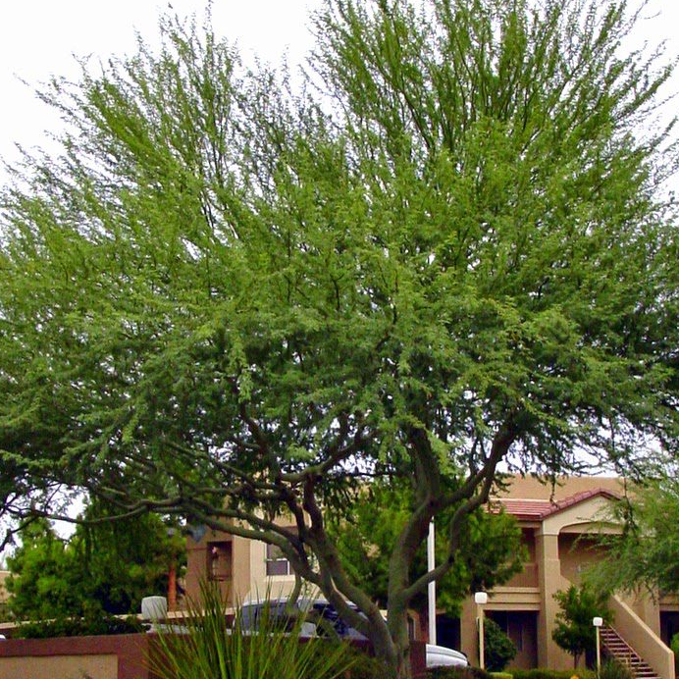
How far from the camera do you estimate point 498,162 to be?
15605mm

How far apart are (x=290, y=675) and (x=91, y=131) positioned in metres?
7.49

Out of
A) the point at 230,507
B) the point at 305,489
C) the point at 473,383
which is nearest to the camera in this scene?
the point at 473,383

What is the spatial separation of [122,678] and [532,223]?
325 inches

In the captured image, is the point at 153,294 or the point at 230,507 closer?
the point at 153,294

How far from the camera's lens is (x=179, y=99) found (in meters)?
17.8

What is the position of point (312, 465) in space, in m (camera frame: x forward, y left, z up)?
(15.93, 0.32, -1.48)

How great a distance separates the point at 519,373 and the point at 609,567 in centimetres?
1952

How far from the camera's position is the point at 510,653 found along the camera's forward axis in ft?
160

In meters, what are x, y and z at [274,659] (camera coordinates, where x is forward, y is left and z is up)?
(15.81, 0.76, -3.74)

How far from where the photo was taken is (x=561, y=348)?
1410cm

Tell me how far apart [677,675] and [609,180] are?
38631 mm

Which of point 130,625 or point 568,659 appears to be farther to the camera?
point 568,659

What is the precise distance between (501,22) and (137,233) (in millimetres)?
5944

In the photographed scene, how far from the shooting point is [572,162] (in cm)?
1595

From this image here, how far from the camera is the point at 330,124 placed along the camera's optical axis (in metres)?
18.2

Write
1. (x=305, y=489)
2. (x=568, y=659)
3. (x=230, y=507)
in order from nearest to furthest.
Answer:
1. (x=305, y=489)
2. (x=230, y=507)
3. (x=568, y=659)

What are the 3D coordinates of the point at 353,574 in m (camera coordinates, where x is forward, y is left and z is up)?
(39.61, -0.42, -6.87)

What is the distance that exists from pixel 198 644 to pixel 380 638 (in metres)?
3.66

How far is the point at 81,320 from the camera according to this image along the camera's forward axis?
48.2 ft

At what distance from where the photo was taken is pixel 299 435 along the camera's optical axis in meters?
15.1

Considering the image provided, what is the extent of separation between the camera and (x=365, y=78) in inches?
708
